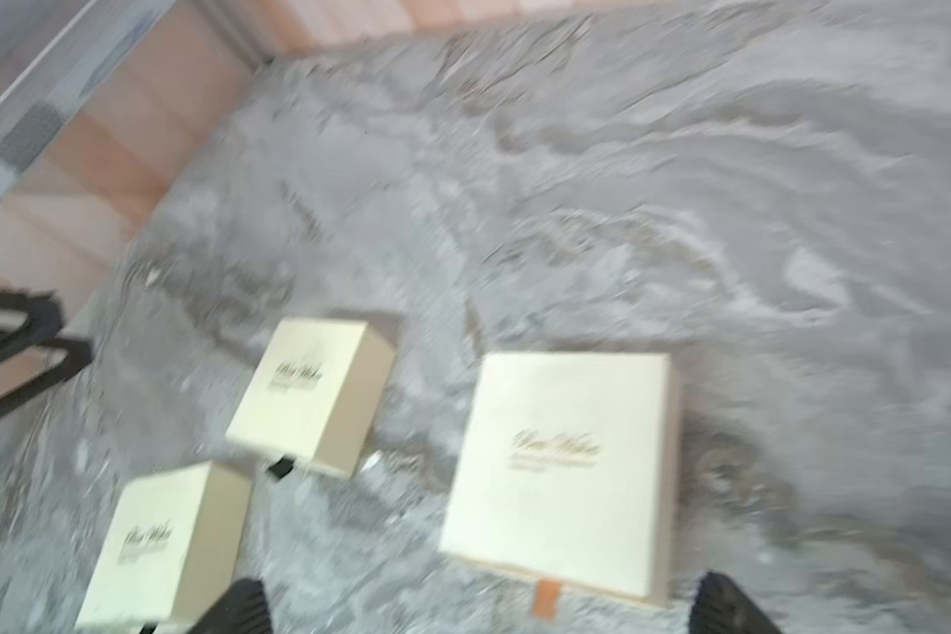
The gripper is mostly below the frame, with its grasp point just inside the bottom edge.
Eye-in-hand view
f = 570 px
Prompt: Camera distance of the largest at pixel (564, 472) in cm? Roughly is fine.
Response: 24 centimetres

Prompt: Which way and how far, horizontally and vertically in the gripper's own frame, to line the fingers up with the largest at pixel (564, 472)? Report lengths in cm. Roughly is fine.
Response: 3 centimetres to the right; 9 centimetres down

